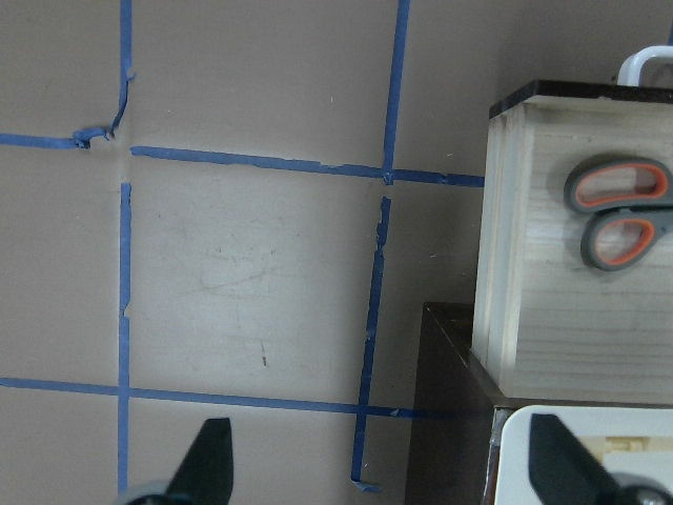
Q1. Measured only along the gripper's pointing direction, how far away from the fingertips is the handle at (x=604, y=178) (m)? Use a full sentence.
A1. The fingertips would draw level with the handle at (x=604, y=178) after a forward move of 0.191 m.

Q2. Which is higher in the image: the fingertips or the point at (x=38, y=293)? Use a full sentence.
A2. In the image, the point at (x=38, y=293) appears higher than the fingertips.

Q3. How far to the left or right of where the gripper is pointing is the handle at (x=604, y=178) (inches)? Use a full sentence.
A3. The arm's lateral step to align the jaws with the handle at (x=604, y=178) is 6.9 in to the right.

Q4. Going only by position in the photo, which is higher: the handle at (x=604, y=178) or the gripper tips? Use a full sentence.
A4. In the photo, the handle at (x=604, y=178) appears higher than the gripper tips.

